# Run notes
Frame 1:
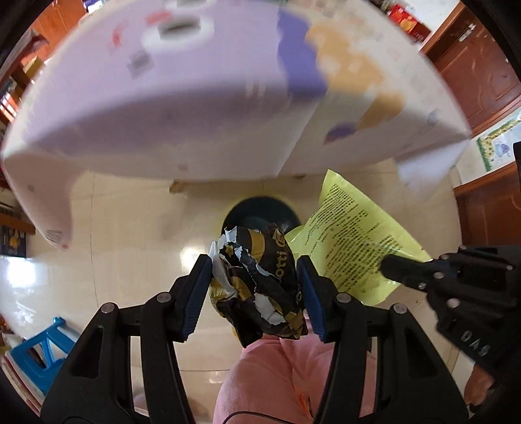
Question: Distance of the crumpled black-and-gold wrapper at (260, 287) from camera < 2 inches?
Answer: No.

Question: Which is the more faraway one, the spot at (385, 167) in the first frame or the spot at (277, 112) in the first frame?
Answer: spot at (385, 167) in the first frame

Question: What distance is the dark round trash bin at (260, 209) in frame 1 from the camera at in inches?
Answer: 25.2

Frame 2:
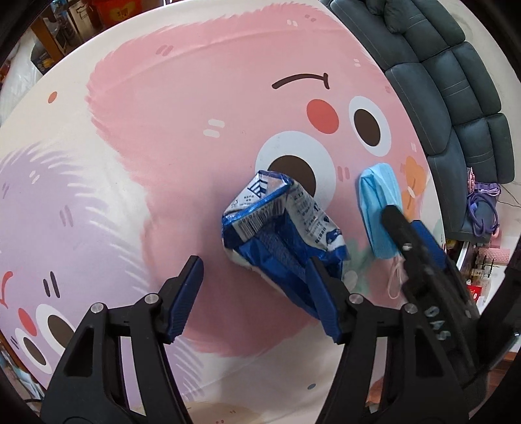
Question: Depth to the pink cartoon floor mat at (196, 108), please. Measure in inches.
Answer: 5.3

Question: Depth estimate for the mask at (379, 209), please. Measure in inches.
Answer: 6.1

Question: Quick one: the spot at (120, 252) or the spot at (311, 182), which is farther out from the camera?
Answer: spot at (311, 182)

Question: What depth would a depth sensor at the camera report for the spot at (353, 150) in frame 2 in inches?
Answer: 6.8

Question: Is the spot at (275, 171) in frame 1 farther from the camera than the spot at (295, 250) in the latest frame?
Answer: Yes.

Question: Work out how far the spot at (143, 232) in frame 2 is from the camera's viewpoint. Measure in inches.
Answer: 4.8

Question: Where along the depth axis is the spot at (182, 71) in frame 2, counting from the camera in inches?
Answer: 5.2

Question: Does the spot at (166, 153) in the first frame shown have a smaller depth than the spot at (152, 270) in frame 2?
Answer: No.

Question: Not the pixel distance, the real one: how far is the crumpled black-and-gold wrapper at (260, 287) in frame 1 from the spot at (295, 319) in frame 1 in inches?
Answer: 1.1

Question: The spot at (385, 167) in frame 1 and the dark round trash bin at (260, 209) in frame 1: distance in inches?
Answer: 31.1

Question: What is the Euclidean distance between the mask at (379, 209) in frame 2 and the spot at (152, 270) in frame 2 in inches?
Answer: 7.5

